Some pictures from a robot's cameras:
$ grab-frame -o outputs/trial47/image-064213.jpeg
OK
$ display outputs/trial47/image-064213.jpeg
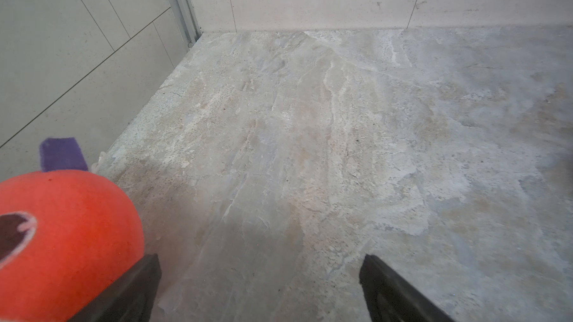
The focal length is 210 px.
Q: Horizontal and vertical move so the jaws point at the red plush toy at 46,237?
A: Left: 9.1 cm, up: 1.3 cm.
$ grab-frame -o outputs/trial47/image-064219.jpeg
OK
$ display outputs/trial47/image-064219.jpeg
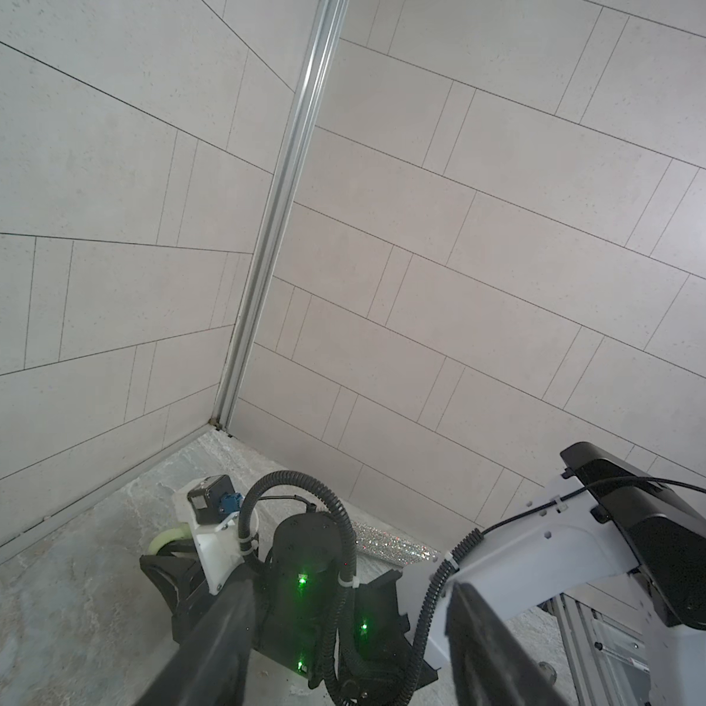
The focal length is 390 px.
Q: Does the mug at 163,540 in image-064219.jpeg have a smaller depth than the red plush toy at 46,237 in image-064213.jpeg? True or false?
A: False.
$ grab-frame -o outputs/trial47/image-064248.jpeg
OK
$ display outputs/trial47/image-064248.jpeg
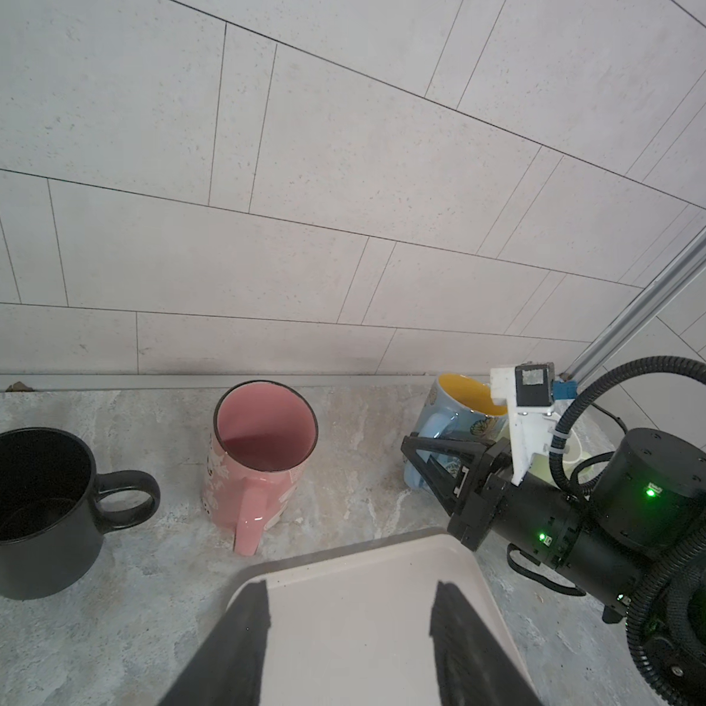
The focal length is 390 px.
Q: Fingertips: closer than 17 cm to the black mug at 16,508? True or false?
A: False.
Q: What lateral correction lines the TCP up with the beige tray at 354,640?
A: Right: 0.2 cm.
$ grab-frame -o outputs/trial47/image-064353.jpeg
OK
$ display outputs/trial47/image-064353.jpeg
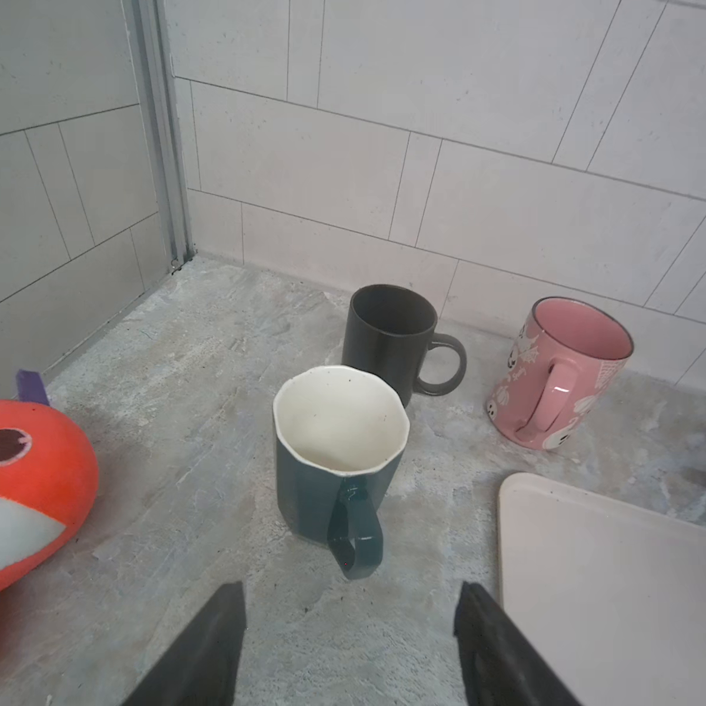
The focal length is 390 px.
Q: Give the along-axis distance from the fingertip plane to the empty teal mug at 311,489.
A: Roughly 11.8 cm.
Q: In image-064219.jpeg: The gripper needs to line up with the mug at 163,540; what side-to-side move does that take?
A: Left: 19.8 cm.
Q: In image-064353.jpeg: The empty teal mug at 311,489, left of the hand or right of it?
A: Left.
